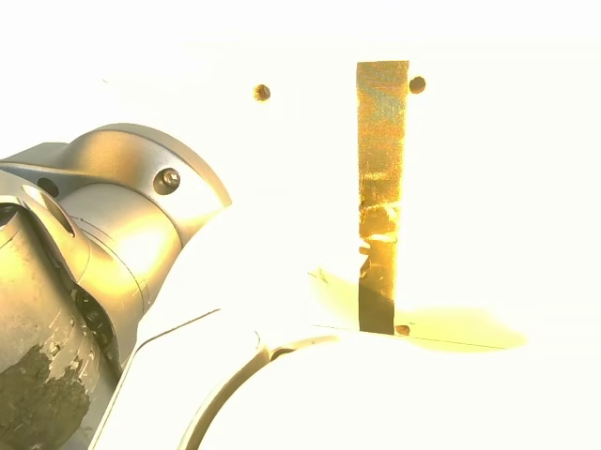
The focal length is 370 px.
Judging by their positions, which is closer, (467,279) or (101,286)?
(101,286)

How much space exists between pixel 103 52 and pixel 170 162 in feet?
0.188

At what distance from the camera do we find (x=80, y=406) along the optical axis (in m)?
0.132

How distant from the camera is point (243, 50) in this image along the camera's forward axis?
5.99 inches

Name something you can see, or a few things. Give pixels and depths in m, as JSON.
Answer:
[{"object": "strip", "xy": [380, 196], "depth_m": 0.173}]

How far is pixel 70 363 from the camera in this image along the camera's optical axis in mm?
129

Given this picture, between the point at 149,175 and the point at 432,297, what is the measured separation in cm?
15.8

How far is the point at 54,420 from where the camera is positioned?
123mm

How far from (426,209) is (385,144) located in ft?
0.122

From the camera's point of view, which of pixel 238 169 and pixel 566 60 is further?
pixel 238 169

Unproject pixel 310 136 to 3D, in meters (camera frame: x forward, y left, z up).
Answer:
(0.165, -0.006, 0.040)

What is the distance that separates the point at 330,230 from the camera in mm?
190

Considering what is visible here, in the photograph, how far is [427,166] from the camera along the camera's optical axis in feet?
0.525

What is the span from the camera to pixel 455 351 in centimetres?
21.4

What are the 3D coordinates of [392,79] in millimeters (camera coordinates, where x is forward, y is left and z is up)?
(145, -37, 58)

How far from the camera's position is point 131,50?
0.163 metres

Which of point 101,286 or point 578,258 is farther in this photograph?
point 578,258

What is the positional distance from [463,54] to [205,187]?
0.411 feet
